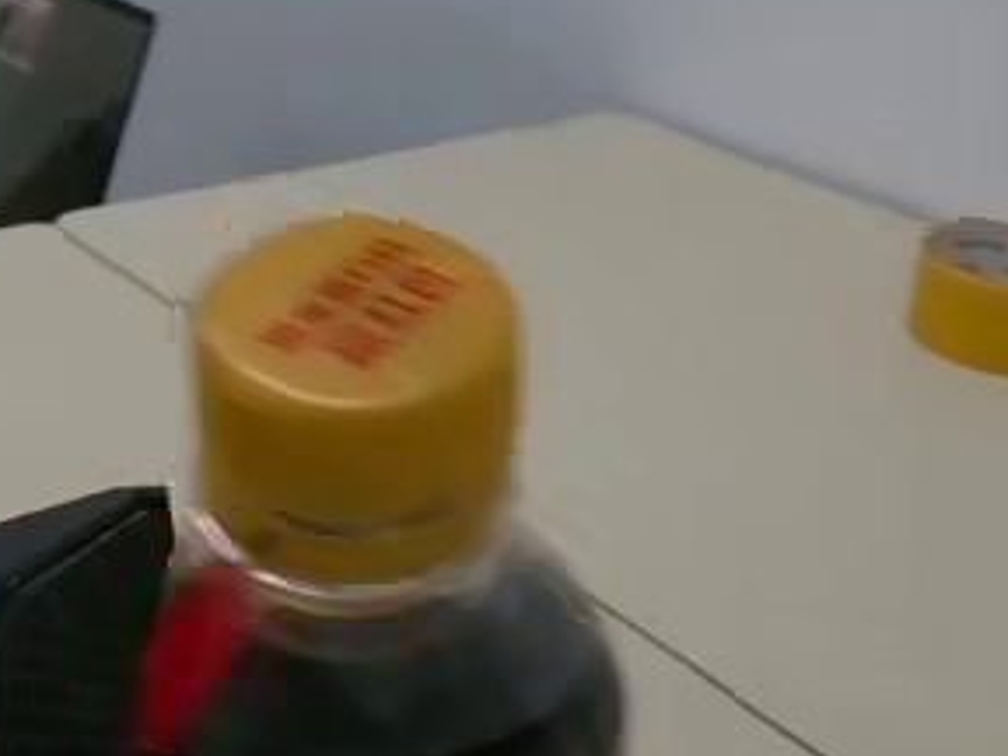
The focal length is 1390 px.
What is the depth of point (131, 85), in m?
0.809
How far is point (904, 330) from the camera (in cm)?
60.3
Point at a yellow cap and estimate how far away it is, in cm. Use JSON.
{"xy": [351, 337], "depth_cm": 11.2}
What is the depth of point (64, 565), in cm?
8.3
